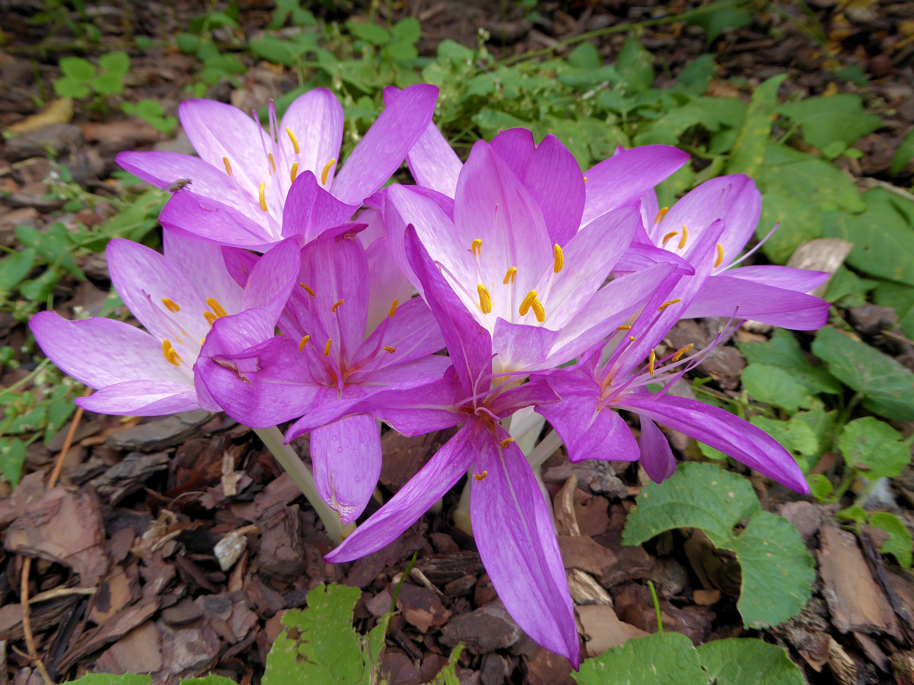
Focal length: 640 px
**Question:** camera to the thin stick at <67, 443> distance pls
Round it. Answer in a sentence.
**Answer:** The distance between the lens and the thin stick at <67, 443> is 28 centimetres.

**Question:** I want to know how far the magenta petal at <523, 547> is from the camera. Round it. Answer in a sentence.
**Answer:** From where the picture was taken, the magenta petal at <523, 547> is about 16 centimetres away.

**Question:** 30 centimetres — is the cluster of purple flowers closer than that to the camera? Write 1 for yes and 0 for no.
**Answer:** 1

